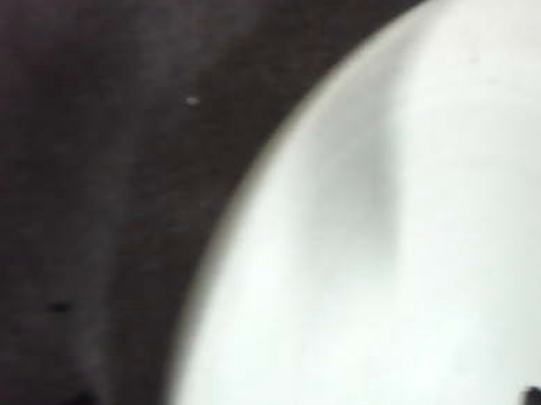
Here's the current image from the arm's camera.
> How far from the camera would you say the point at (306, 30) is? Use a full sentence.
The distance from the camera to the point at (306, 30) is 14.4 centimeters.
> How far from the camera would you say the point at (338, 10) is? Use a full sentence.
The distance from the camera to the point at (338, 10) is 14.7 centimeters.
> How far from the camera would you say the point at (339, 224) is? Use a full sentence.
The distance from the camera to the point at (339, 224) is 14.9 centimeters.
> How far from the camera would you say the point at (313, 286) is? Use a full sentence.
The distance from the camera to the point at (313, 286) is 14.7 centimeters.
